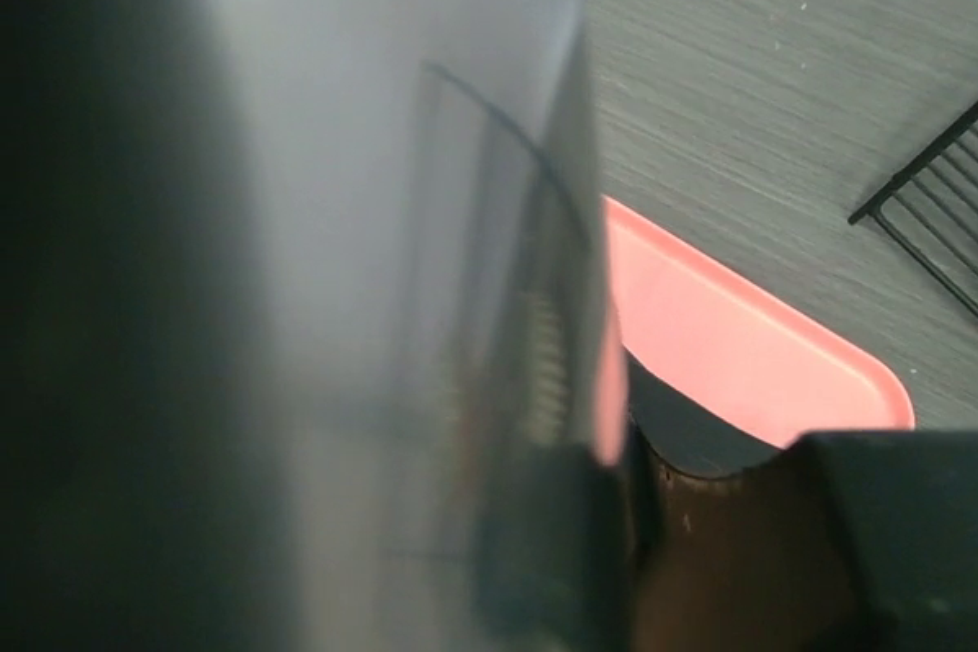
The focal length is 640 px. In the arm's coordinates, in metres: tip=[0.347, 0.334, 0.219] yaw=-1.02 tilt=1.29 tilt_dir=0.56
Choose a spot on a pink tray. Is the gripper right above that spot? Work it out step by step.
Pink tray: at (709, 332)
Going straight down, the gripper lands at: (532, 446)
Gap right in the image ≈ 0.096 m
Gap up in the image ≈ 0.059 m
Image right, in the arm's axes = (cos(yaw), sin(yaw)) = (cos(-1.02), sin(-1.02)) = (0.523, -0.852)
Image up, in the arm's axes = (-sin(yaw), cos(yaw)) = (0.852, 0.523)
Move = gap right × image right + gap up × image up = 0.096 × (0.523, -0.852) + 0.059 × (0.852, 0.523) = (0.100, -0.051) m
Target = tip + move = (0.347, 0.334) + (0.100, -0.051) = (0.447, 0.283) m
Distance to move = √(0.100² + (-0.051)²) = 0.112 m
Lined up (within 0.02 m)? 0.112 ≥ 0.02, so no
